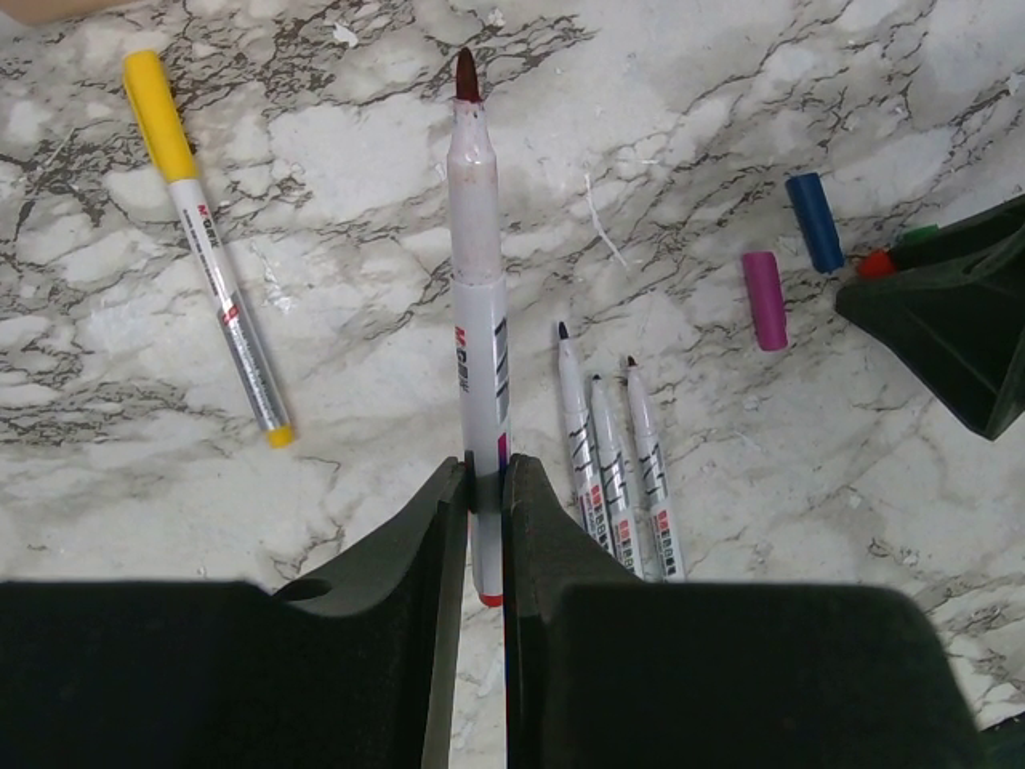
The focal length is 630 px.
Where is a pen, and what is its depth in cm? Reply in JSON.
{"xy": [148, 87], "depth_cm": 20.7}
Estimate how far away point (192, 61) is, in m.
0.22
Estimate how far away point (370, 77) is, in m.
0.23
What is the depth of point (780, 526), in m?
0.28
